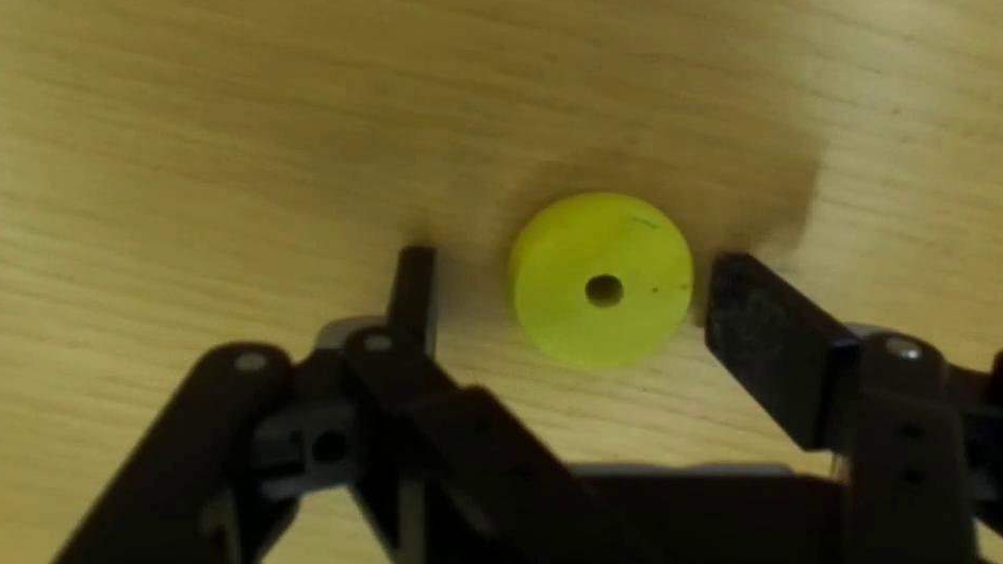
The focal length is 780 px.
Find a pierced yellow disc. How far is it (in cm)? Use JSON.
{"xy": [575, 277], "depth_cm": 15.4}
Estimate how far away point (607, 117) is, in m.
0.152
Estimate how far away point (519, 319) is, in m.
0.159
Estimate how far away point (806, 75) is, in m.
0.147
